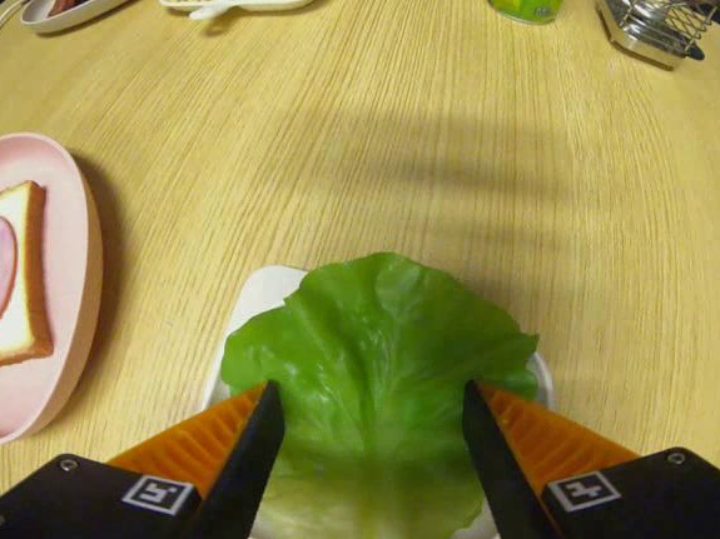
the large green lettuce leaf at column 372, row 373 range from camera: 14.2 cm
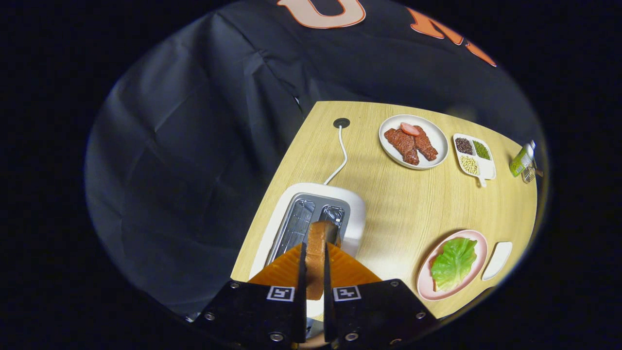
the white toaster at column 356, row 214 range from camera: 17.6 cm
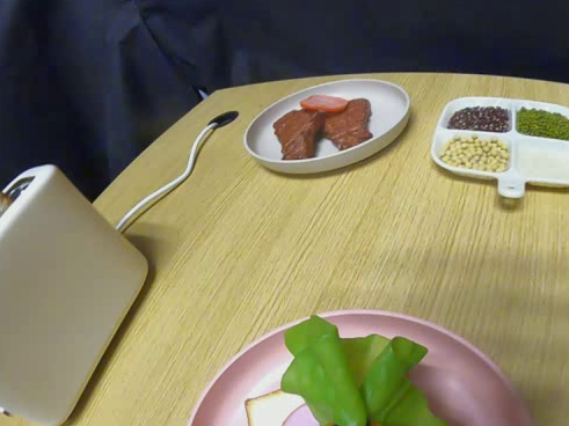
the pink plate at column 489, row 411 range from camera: 15.1 cm
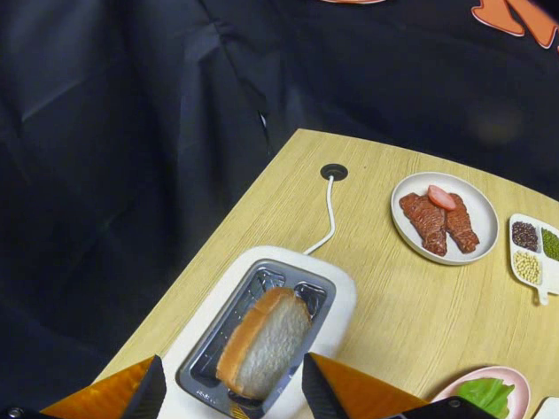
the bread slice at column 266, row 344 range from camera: 16.4 cm
